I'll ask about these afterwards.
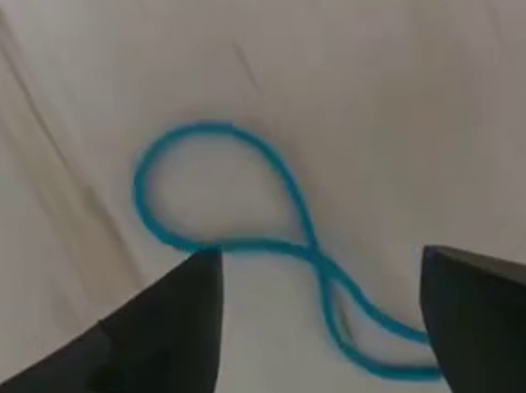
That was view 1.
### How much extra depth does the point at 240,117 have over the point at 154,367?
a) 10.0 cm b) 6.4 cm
b)

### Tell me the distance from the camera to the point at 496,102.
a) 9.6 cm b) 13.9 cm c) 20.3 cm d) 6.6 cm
b)

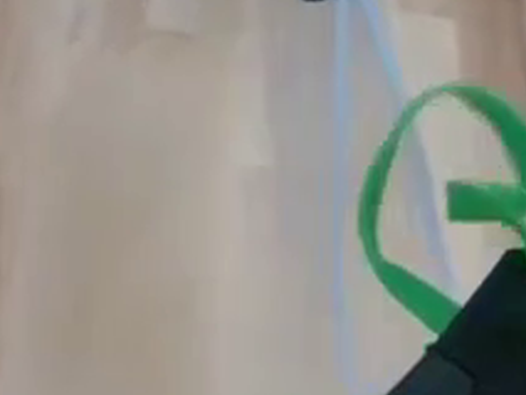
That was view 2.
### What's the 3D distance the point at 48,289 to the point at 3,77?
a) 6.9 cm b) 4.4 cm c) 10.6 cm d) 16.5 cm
c)

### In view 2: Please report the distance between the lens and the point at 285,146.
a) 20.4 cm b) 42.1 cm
b)

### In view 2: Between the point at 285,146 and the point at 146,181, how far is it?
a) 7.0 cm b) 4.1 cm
a)

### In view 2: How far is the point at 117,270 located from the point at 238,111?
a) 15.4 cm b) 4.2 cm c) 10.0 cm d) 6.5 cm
c)

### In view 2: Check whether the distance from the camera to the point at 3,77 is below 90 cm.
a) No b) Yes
b)

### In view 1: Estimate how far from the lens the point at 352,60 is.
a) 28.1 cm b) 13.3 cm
b)

